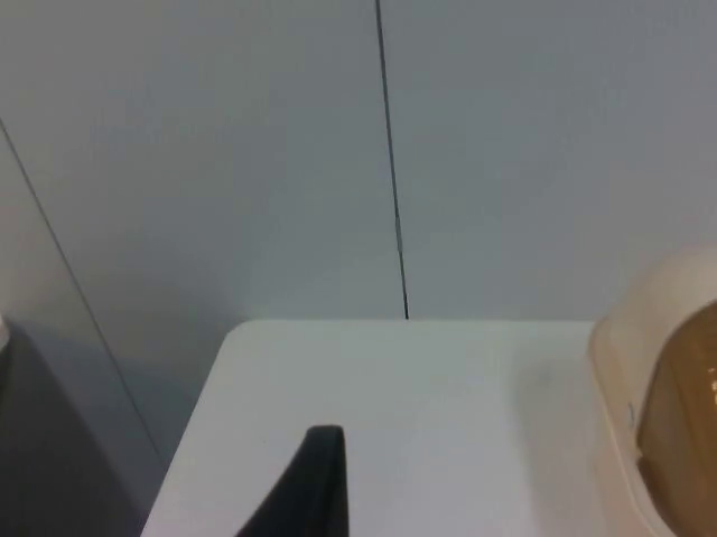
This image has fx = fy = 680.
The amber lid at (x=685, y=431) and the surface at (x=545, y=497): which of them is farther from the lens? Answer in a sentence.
Of the amber lid at (x=685, y=431) and the surface at (x=545, y=497), the one sitting further away is the surface at (x=545, y=497).
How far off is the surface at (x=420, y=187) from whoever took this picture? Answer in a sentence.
The image puts the surface at (x=420, y=187) at a depth of 67.3 cm.
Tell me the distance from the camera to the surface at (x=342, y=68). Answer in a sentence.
The surface at (x=342, y=68) is at a depth of 60.4 cm.
